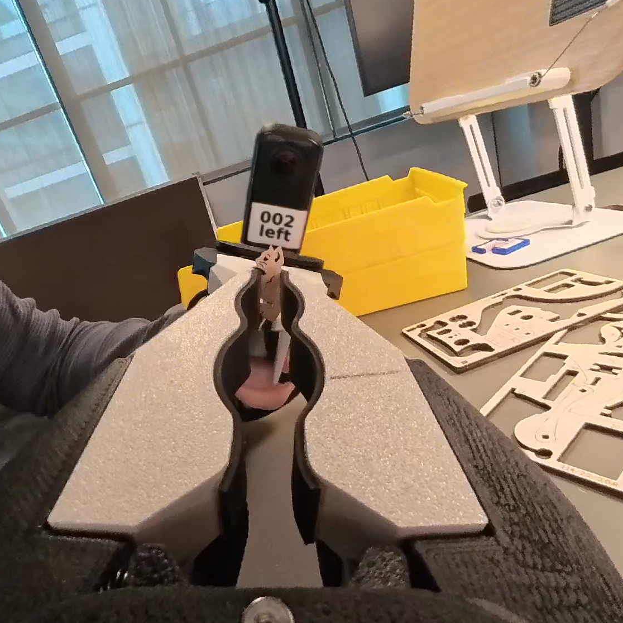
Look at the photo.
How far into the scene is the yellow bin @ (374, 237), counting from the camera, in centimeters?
42.8 centimeters

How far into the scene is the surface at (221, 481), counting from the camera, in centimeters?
6.9 centimeters

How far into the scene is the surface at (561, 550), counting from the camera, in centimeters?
6.4 centimeters

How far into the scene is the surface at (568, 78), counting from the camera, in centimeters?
41.9 centimeters

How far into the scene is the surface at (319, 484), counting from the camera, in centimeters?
7.0 centimeters

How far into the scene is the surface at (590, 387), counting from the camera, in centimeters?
27.9 centimeters

